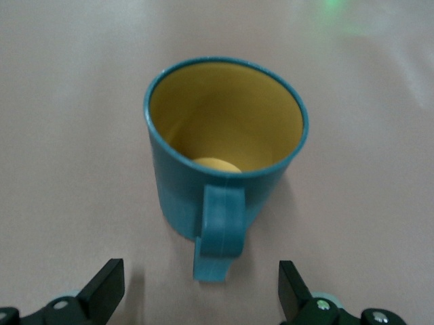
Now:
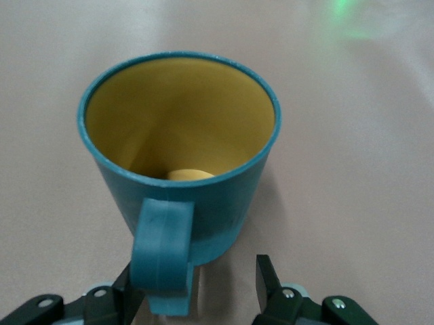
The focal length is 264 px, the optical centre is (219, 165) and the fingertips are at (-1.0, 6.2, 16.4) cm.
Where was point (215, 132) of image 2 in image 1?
[238, 125]
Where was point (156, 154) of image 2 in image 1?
[183, 142]
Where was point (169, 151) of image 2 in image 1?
[192, 140]
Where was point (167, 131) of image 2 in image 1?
[195, 123]
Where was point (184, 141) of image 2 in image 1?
[207, 132]
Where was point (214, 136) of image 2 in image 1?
[237, 128]
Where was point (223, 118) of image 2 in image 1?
[248, 113]
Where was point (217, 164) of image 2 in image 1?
[236, 155]
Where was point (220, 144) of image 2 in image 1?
[241, 135]
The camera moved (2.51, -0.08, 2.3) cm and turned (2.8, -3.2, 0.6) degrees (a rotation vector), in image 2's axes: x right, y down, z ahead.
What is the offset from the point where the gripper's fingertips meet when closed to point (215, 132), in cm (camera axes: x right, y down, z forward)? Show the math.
Match in image 1: (238, 125)
Lens distortion: small
Corrected for the turn = (238, 125) rotated by (-2.8, 3.2, -0.6) degrees = (252, 138)
Disparity in x = 252 - 215 = 37 px
Pixels from centre = 252 - 219 = 33 px
Depth = (focal length * move right - pixels from centre * move ahead) / disparity = (264 * 2.51 - 33 * 2.3) / 37 = (662.64 - 75.9) / 37 = 586.74 / 37 = 15.9 cm
Right of the camera = (x - centre x) * depth / focal length = (215 - 219) * 15.9 / 264 = -0.2 cm
Down from the camera = (y - centre y) * depth / focal length = (132 - 165) * 15.9 / 264 = -2.0 cm
Offset = (right, down, depth) - fingertips = (-0.2, -2.0, 15.9) - (-1.0, 6.2, 16.4) = (0.8, -8.2, -0.5) cm
If I closed now, would that point be between the fingertips? no
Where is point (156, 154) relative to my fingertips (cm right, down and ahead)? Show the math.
Match in image 1: (183, 142)
Lens distortion: small
Corrected for the turn = (183, 142) rotated by (-2.8, 3.2, -0.6) degrees = (198, 155)
Disparity in x = 198 - 156 = 42 px
Pixels from centre = 198 - 219 = -21 px
Depth = (focal length * move right - pixels from centre * move ahead) / disparity = (264 * 2.51 - (-21) * 2.3) / 42 = (662.64 - (-48.3)) / 42 = 710.94 / 42 = 16.9 cm
Right of the camera = (x - centre x) * depth / focal length = (156 - 219) * 16.9 / 264 = -4.0 cm
Down from the camera = (y - centre y) * depth / focal length = (154 - 165) * 16.9 / 264 = -0.7 cm
Offset = (right, down, depth) - fingertips = (-4.0, -0.7, 16.9) - (-1.0, 6.2, 16.4) = (-3.0, -6.9, 0.5) cm
If I closed now, would that point be between the fingertips? no
